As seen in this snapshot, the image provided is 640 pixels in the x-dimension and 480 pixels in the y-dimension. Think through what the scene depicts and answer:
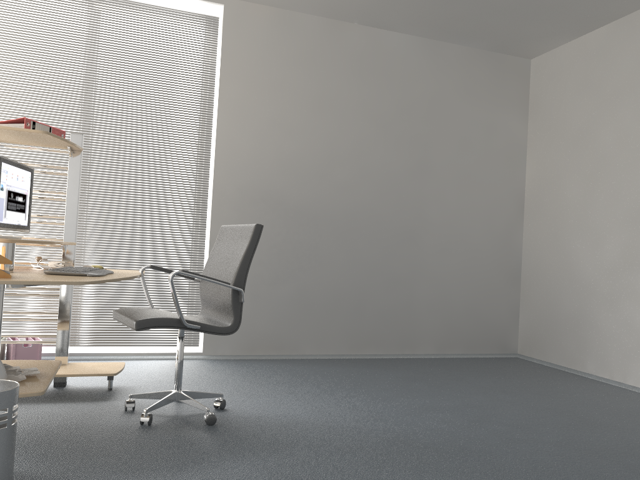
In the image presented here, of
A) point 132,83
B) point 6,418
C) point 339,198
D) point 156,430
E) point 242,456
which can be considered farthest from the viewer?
point 339,198

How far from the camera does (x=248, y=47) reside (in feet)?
15.3

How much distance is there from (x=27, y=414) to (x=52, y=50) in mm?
2785

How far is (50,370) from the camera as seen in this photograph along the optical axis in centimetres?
262

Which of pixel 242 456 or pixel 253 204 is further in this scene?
pixel 253 204

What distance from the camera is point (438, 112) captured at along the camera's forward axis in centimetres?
525

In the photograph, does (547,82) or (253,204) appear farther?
(547,82)

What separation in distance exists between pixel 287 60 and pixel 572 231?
2.93m

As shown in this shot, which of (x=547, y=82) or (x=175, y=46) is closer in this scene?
(x=175, y=46)

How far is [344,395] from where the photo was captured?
3587 mm

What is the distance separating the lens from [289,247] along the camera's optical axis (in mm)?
4762

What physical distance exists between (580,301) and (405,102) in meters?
2.35

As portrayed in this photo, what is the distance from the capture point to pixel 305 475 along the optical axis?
88.5 inches

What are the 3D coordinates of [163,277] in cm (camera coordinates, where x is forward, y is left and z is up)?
(449, 127, -30)

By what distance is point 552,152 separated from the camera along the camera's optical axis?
5237 millimetres

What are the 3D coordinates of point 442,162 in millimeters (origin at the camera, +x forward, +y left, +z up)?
(5261, -1166, 733)

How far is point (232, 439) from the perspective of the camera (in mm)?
2624

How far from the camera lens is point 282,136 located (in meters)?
4.75

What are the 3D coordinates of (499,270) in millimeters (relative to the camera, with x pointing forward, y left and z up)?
(5456, -1763, -305)

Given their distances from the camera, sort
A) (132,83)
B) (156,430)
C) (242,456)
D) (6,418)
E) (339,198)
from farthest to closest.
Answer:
(339,198) > (132,83) > (156,430) > (242,456) > (6,418)

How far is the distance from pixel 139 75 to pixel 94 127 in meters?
0.55

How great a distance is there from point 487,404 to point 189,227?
2.64 meters

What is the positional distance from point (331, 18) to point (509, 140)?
211 cm
